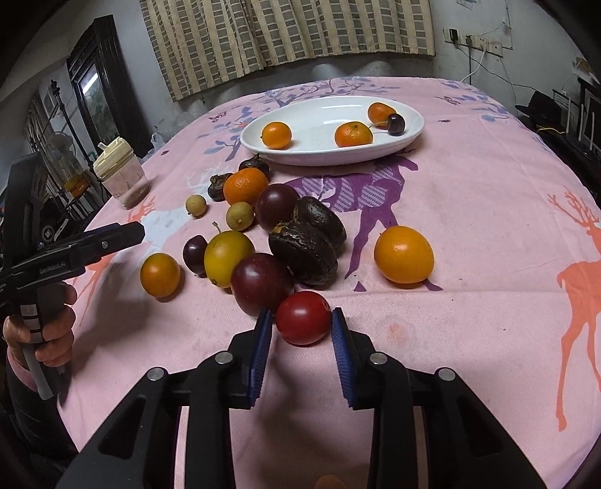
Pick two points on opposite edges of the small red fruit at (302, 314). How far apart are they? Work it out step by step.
Real span ≈ 2.9 cm
Edge pixels: (298, 292), (309, 345)
Span in pixels = √((309 − 298)² + (345 − 292)²) = 54 px
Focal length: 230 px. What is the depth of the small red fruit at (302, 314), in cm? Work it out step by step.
Depth = focal length × real span / span in pixels = 230 × 2.9 / 54 = 12.4 cm
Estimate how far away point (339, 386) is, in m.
0.10
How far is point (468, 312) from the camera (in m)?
0.11
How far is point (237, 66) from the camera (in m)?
0.78
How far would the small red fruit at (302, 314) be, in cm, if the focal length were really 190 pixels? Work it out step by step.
Depth = focal length × real span / span in pixels = 190 × 2.9 / 54 = 10.2 cm
